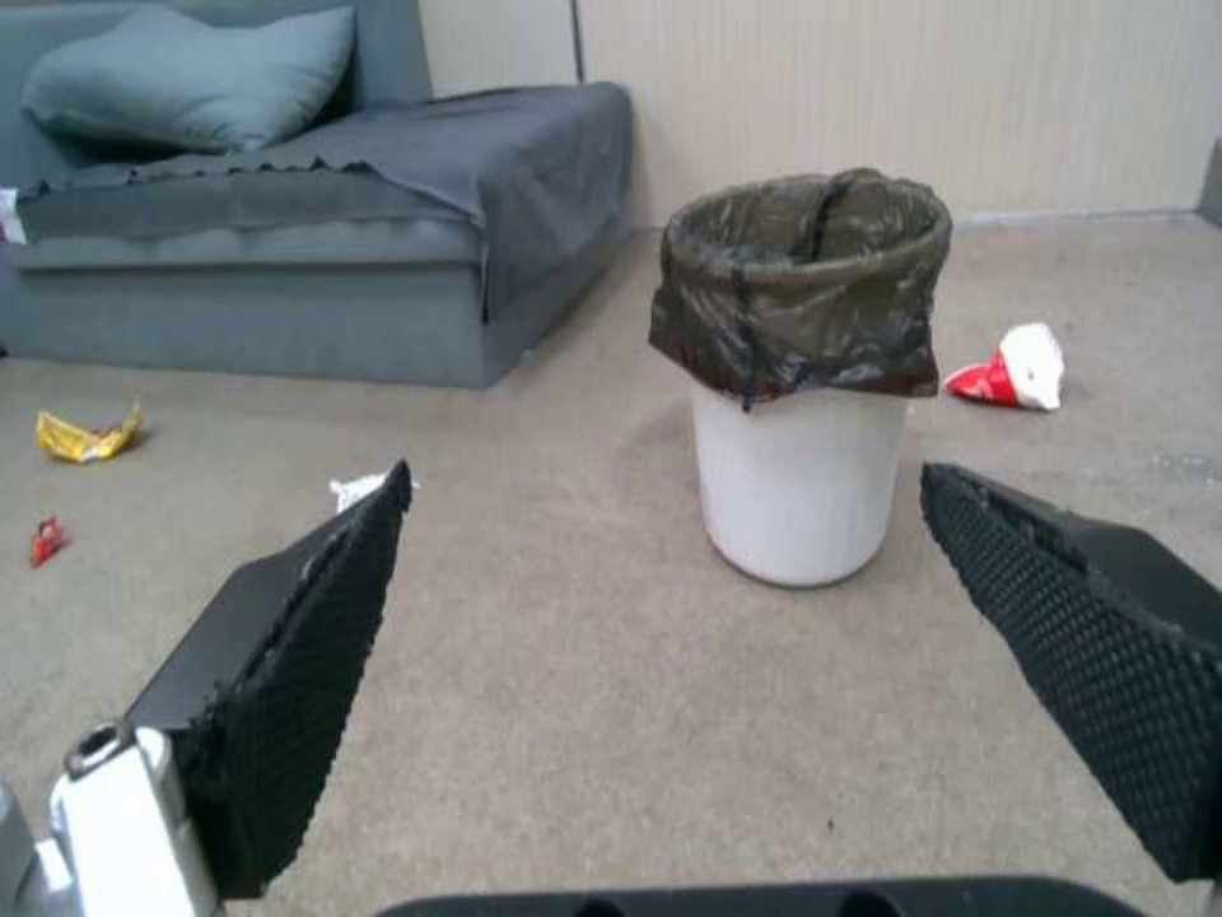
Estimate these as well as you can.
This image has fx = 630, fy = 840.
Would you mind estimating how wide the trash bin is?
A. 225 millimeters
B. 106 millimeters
A.
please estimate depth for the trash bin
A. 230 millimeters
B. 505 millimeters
B.
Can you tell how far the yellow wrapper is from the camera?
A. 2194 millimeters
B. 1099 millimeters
B.
